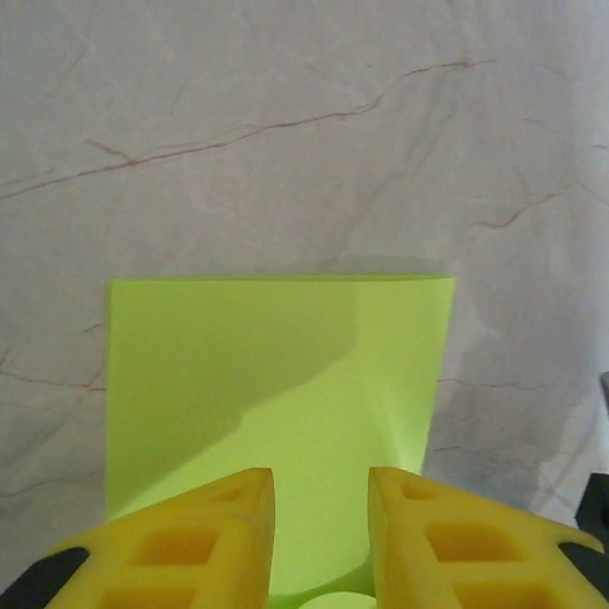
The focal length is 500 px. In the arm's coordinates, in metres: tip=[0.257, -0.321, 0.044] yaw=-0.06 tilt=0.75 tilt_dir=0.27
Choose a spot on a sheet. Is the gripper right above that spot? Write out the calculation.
Sheet: at (273, 406)
Where the gripper would land: (244, 444)
Error right in the image: about 0.008 m
Error up in the image: about 0.007 m
Image right, in the arm's axes = (cos(yaw), sin(yaw)) = (cos(-0.06), sin(-0.06)) = (0.998, -0.060)
Image up, in the arm's axes = (-sin(yaw), cos(yaw)) = (0.060, 0.998)
Move = error right * image right + error up * image up = 0.008 * (0.998, -0.060) + 0.007 * (0.060, 0.998) = (0.008, 0.007) m
New position = tip + move = (0.257, -0.321) + (0.008, 0.007) = (0.265, -0.314) m
Distance to move = sqrt(0.008^2 + 0.007^2) = 0.011 m
Lined up (within 0.02 m)? 0.011 < 0.02, so yes
